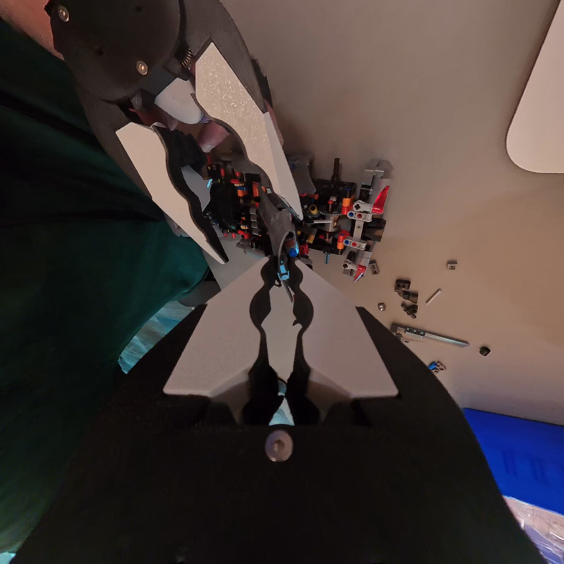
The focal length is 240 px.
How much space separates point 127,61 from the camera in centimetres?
12.6

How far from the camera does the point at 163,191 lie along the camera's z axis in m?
0.156

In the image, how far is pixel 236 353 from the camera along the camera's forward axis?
74 mm

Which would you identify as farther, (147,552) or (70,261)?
(70,261)

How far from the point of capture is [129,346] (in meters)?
3.951

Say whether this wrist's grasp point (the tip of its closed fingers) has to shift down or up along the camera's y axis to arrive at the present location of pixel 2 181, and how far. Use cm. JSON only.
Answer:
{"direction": "up", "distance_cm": 6.7}

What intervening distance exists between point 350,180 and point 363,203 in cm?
5.3

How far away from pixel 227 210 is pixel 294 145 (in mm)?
98

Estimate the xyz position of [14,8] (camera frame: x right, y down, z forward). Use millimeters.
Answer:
(-254, -259, 225)

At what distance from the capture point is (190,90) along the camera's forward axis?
0.491 ft

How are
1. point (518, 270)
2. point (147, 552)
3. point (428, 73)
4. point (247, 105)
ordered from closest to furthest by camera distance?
point (147, 552) < point (247, 105) < point (428, 73) < point (518, 270)

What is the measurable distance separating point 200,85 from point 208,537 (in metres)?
0.179

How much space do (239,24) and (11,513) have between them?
0.439 metres

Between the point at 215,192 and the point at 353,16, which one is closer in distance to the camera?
the point at 353,16

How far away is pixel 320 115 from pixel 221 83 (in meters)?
0.127

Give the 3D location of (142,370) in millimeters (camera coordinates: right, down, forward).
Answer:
(-41, 26, 69)

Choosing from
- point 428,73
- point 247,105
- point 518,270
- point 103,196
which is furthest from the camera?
point 103,196

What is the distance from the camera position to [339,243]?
23.2cm

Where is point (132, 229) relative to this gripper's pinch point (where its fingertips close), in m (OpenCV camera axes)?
(-0.178, -0.048, 0.128)

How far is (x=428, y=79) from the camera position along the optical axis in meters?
0.177

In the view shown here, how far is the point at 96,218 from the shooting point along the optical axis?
0.802 feet

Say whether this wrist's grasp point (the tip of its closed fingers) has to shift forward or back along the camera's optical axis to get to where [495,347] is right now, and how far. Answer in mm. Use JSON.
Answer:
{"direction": "forward", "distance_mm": 119}

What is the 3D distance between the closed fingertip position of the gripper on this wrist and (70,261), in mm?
217

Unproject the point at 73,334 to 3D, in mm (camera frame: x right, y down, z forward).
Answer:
(-199, 50, 225)

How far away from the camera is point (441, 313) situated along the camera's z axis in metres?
0.279

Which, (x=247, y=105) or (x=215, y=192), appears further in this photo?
(x=215, y=192)

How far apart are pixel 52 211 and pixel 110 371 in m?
0.170
